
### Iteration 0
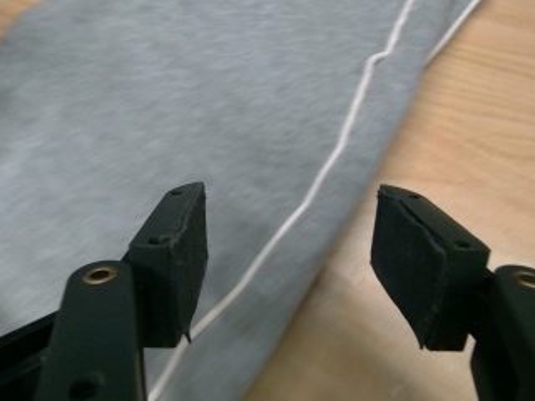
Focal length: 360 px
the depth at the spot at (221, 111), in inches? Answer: 6.1in

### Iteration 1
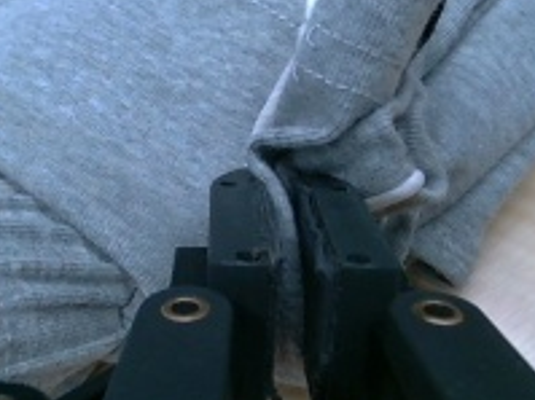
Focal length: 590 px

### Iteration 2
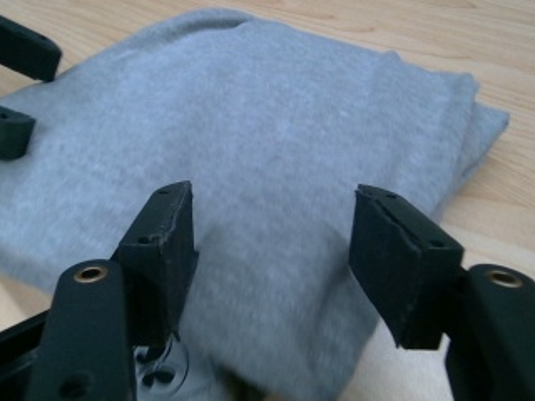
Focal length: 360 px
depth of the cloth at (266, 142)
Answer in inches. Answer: 6.3in
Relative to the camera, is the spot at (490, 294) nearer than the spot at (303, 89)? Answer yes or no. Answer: yes
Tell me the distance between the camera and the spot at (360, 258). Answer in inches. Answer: 4.0in
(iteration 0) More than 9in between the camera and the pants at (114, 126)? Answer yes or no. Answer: no
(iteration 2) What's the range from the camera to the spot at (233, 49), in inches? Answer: 7.8in
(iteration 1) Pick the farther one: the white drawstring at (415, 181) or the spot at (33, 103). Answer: the spot at (33, 103)
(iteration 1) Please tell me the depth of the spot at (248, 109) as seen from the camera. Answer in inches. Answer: 4.3in
